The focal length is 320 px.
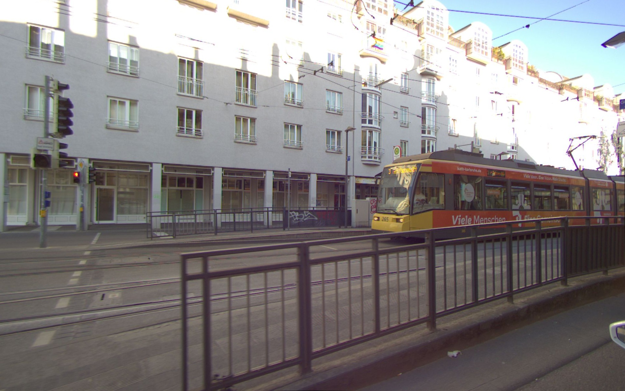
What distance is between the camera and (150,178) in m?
17.3

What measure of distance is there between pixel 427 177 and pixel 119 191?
1791 cm

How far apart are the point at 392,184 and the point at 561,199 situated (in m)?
9.82

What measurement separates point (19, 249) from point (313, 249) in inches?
440

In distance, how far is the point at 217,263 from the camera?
850 centimetres

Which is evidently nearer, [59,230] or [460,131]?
[59,230]

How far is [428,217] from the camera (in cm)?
1117

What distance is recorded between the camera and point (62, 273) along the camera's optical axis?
7205mm

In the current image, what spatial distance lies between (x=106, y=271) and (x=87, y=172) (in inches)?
435

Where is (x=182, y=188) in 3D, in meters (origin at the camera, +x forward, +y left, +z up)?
(20.95, 8.63, 0.58)

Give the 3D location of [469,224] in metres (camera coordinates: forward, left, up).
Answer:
(11.96, -5.76, -0.95)

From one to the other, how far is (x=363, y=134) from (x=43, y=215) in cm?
2136

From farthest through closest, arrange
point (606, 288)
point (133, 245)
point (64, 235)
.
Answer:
point (64, 235)
point (133, 245)
point (606, 288)

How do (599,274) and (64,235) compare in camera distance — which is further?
(64,235)

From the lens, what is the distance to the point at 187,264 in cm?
833

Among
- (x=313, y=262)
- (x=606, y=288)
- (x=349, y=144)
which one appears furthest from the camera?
(x=349, y=144)

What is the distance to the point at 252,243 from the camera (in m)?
11.0

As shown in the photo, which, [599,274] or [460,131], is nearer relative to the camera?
[599,274]

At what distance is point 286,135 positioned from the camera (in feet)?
70.9

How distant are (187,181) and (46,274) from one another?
47.0ft

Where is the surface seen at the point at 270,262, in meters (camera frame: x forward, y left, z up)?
(8.67, 1.21, -1.67)

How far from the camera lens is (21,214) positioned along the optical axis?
1731 centimetres

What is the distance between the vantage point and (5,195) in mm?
14710
